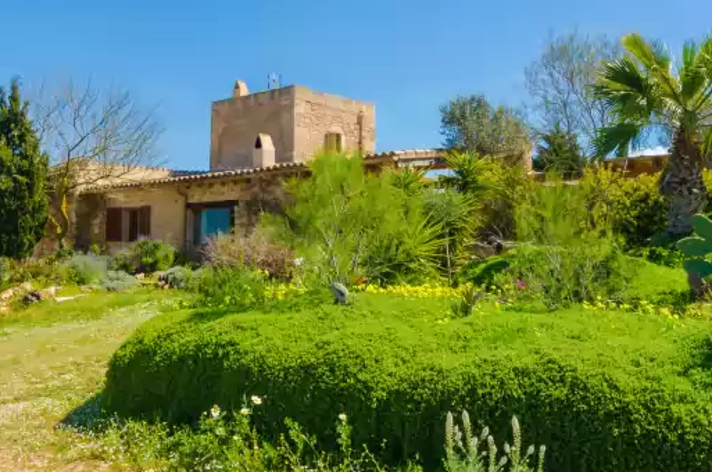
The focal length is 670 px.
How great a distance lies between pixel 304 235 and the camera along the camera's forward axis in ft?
26.3

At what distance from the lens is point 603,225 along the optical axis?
347 inches

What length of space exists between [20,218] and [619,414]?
1666 cm

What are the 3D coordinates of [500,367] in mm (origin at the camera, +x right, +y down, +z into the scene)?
(891, 804, 4185)

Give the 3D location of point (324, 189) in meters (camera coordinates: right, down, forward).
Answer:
(-0.37, -0.54, 7.74)

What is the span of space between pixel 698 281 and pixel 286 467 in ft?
19.9

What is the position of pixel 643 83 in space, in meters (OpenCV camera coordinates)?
(4.49, -2.38, 10.35)

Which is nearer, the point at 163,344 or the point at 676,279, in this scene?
the point at 163,344

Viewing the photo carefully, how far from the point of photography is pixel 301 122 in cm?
2567

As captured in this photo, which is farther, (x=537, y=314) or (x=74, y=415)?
(x=74, y=415)

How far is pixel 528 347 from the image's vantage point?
438cm

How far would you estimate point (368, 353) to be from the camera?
15.6ft

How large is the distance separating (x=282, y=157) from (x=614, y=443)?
22709 mm

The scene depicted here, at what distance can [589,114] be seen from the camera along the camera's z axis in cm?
2491

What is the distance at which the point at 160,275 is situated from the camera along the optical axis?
17012mm

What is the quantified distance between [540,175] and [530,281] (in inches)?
294

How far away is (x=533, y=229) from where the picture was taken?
29.0 ft

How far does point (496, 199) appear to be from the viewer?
541 inches

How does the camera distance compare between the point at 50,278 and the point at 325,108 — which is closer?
the point at 50,278

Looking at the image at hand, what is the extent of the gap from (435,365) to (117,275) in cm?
1433

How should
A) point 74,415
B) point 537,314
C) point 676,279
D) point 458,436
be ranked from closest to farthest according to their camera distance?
point 458,436 < point 537,314 < point 74,415 < point 676,279

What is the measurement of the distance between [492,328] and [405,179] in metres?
7.79

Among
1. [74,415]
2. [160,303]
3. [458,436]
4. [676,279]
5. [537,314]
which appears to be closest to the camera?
[458,436]
